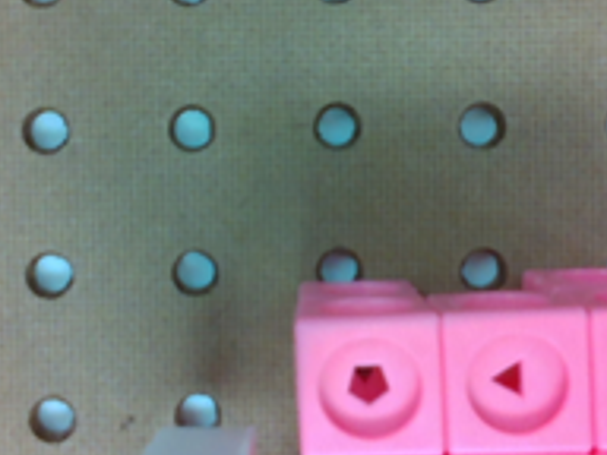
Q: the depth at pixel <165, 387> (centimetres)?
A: approximately 17.2 centimeters
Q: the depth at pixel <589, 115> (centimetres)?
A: approximately 16.8 centimeters
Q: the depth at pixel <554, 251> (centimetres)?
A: approximately 17.0 centimeters
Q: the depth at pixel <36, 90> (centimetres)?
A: approximately 16.8 centimeters
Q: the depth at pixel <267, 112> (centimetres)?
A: approximately 16.8 centimeters
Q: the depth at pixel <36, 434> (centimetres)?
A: approximately 17.2 centimeters
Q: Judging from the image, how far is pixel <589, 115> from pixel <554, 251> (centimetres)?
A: approximately 2.4 centimeters
